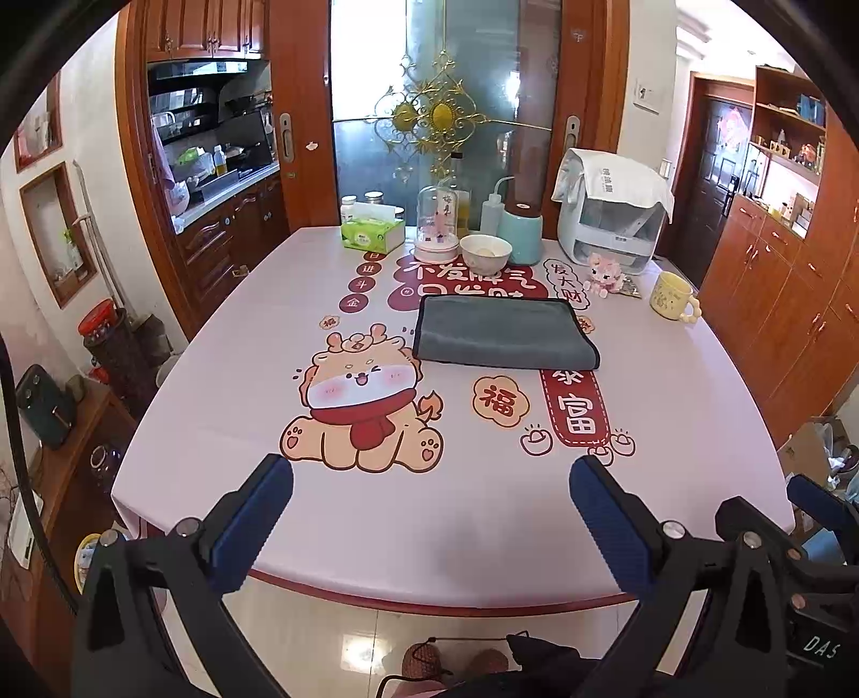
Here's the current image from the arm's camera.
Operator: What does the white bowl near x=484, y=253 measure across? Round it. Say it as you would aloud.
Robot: Ten centimetres.
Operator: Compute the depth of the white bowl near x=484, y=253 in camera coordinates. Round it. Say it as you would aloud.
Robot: Sixty-eight centimetres.
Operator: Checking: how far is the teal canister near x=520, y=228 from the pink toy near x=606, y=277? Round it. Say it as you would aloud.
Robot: Twenty-two centimetres.
